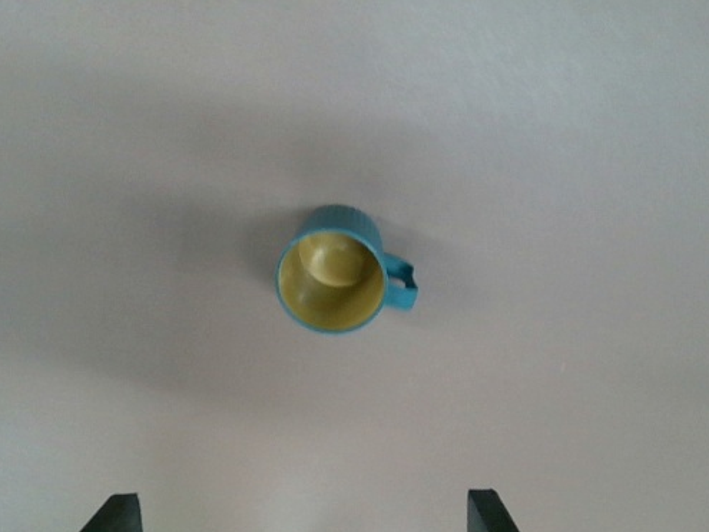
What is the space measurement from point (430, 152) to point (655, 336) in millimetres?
265

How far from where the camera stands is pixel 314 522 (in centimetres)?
58.9

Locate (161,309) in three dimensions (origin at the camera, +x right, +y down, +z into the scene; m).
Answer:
(-0.184, 0.041, 0.520)

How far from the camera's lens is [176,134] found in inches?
18.51

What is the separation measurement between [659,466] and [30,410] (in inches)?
25.48

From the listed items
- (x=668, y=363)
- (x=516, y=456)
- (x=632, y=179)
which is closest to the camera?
(x=632, y=179)

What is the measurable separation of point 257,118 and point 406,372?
0.872 feet

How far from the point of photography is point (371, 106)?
1.497 feet

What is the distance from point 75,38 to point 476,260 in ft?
1.25

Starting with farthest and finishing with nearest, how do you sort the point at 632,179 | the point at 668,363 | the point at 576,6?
the point at 668,363 → the point at 632,179 → the point at 576,6

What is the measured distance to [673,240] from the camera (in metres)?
0.48

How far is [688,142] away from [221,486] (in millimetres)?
546

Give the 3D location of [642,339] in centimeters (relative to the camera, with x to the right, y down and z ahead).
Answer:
(26.2, 6.7, 50.5)

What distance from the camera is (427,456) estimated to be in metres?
0.56

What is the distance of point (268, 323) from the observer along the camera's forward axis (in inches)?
20.45

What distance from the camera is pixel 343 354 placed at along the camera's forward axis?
0.53 metres

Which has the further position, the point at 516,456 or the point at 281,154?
the point at 516,456

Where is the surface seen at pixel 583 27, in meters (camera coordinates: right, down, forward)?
(0.173, -0.179, 0.431)

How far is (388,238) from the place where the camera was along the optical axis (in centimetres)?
48.9

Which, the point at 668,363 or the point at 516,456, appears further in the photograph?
the point at 516,456

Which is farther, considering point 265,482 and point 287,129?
point 265,482

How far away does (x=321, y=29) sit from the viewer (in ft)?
1.45

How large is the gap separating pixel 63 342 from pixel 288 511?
0.29 metres
